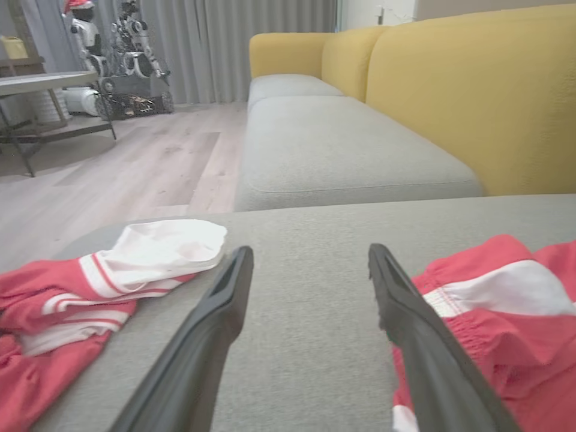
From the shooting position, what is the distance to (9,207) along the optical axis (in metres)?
1.327

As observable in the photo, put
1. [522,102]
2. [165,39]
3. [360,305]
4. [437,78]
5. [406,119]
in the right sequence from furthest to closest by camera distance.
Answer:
[165,39]
[406,119]
[437,78]
[522,102]
[360,305]

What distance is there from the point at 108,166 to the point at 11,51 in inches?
60.98

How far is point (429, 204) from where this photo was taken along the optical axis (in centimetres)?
43.9

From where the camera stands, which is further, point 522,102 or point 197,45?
point 197,45

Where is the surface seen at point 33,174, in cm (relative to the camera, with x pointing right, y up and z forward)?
(-138.0, 22.6, 164.5)

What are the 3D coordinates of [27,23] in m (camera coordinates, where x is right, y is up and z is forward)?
(-2.245, 1.660, 2.589)

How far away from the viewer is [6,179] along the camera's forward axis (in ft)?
5.328

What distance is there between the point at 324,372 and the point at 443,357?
17.5 cm

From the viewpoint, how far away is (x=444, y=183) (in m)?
0.617

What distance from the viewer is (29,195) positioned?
4.689 feet

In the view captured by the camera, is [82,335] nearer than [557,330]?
No

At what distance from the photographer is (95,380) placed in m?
0.221

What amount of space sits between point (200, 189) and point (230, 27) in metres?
2.672

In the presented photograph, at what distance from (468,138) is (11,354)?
0.898m

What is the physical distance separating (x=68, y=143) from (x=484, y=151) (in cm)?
260.7

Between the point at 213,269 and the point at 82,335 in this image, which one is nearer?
the point at 82,335

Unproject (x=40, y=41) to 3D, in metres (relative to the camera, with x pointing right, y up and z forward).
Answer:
(-2.481, 1.752, 3.033)

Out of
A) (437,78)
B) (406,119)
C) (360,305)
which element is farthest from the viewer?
(406,119)

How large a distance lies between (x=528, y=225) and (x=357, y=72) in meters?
1.475

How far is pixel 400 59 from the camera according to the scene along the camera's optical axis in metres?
1.114

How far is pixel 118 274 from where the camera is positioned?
26.9 centimetres

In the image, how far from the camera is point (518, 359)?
5.97 inches
